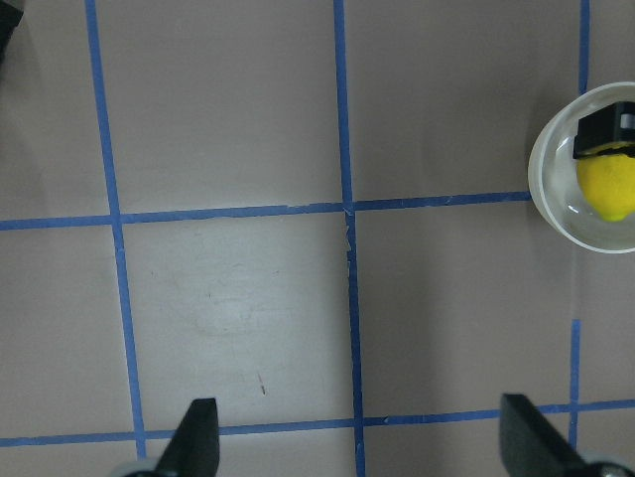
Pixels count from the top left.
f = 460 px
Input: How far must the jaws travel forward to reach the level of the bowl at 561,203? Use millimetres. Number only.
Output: 330
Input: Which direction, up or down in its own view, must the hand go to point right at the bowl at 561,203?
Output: up
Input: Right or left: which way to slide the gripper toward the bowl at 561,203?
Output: right
